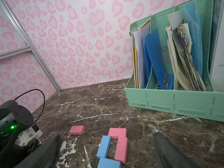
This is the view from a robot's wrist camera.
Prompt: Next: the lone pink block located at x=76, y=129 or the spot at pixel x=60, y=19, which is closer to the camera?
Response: The lone pink block located at x=76, y=129

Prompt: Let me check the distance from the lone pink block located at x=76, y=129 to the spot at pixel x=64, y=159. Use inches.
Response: 3.8 in

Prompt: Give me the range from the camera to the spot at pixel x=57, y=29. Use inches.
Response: 24.3 in

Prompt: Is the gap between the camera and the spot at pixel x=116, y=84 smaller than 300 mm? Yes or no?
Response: No

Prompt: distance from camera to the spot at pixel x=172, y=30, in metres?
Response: 0.257 m

